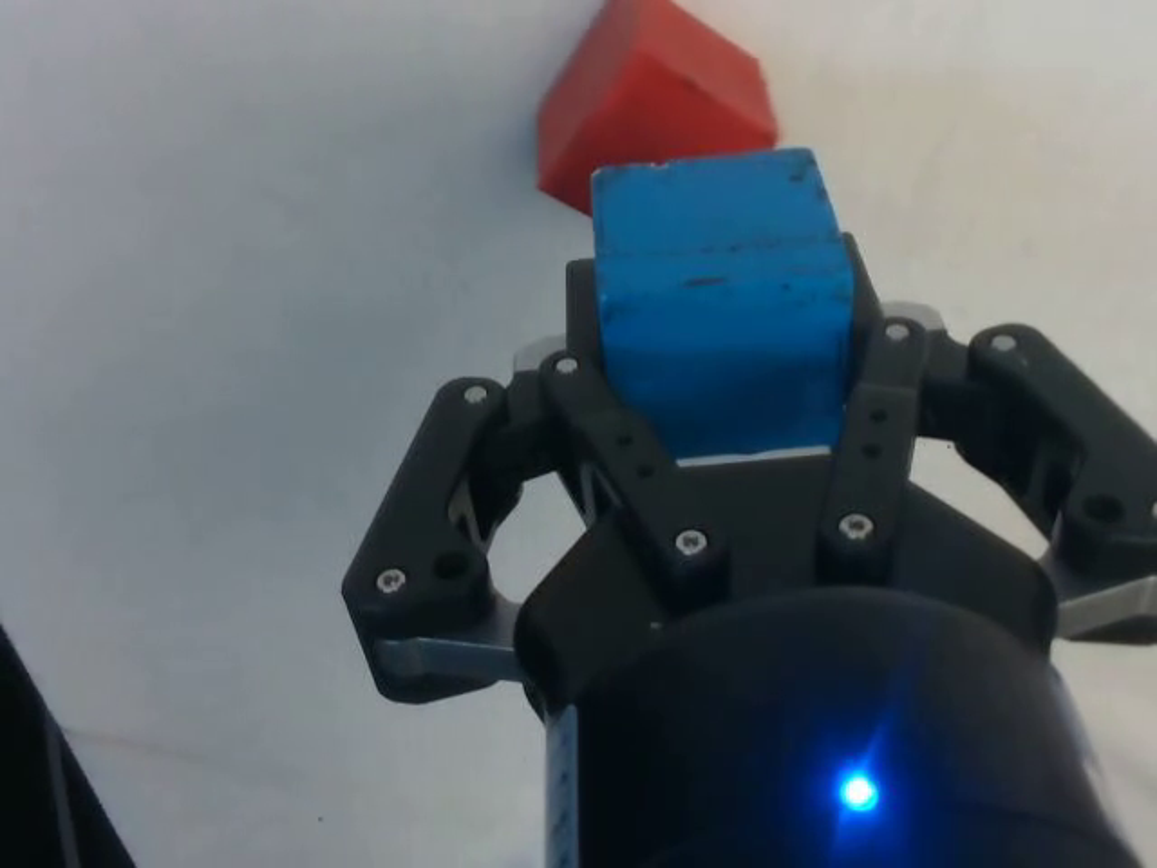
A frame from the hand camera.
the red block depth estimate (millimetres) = 286
